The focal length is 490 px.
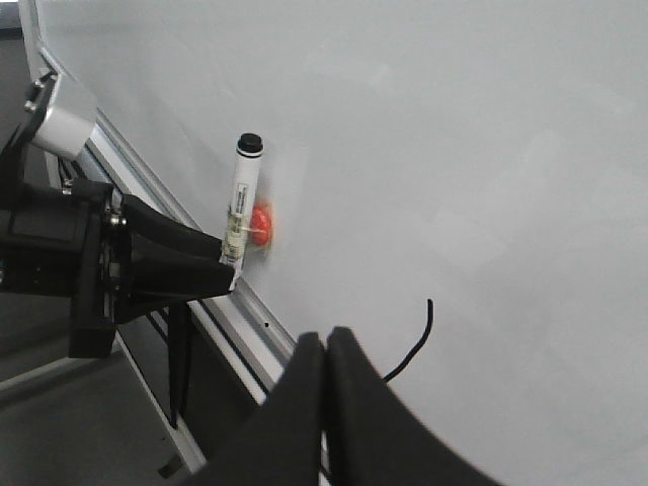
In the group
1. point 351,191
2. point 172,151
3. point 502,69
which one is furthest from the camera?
point 172,151

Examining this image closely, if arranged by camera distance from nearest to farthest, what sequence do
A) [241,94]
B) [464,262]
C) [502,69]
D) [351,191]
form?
[502,69] → [464,262] → [351,191] → [241,94]

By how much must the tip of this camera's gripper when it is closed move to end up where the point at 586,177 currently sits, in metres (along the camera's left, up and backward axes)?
(-0.087, 0.050, -0.052)

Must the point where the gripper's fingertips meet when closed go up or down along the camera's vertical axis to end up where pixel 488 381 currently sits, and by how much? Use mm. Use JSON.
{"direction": "down", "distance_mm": 35}

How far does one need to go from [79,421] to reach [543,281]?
120.6 cm

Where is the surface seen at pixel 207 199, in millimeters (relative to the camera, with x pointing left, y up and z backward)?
(98, 26, -402)

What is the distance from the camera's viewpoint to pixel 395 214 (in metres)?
0.240

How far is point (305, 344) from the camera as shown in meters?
0.103

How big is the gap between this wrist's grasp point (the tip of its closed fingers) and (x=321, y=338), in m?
0.198

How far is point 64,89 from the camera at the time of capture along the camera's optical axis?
9.76 inches

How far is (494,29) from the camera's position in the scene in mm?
182

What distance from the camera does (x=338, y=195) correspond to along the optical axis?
0.884 feet

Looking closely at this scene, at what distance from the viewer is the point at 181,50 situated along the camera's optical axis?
370 millimetres

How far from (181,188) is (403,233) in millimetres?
259

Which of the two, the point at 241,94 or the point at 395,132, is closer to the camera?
the point at 395,132

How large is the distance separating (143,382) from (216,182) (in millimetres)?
512

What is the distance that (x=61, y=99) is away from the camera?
245mm

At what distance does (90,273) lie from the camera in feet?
0.836

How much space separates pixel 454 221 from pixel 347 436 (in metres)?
0.156

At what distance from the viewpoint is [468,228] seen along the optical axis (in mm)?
211

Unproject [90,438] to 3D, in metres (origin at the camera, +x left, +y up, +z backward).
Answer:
(0.522, -0.454, -1.101)

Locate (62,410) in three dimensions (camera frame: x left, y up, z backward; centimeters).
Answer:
(60.5, -40.6, -114.0)

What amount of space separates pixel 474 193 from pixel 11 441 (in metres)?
1.227

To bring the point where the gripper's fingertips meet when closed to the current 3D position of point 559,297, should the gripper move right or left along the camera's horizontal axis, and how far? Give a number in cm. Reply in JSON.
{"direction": "right", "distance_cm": 8.6}

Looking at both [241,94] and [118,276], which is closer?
[118,276]

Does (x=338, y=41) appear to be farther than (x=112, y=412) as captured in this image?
No

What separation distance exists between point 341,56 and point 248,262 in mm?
182
